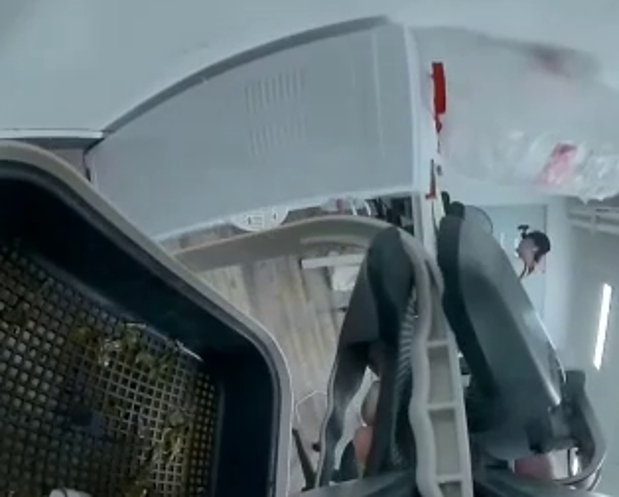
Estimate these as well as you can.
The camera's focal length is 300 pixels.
Checking: how far is the plastic bag near (x=545, y=133) from my camera right now? Answer: 44.1 cm
At what distance from the camera does the surface at (x=566, y=133) appear? Answer: 42.6 cm
please estimate depth for the white cabinet near (x=267, y=125) Answer: 55.8 cm
Would the surface at (x=300, y=200) be more than 40 cm from the camera in this shot? Answer: yes
Of the surface at (x=363, y=492) and the surface at (x=450, y=109), which lies nearer to the camera? Answer: the surface at (x=363, y=492)
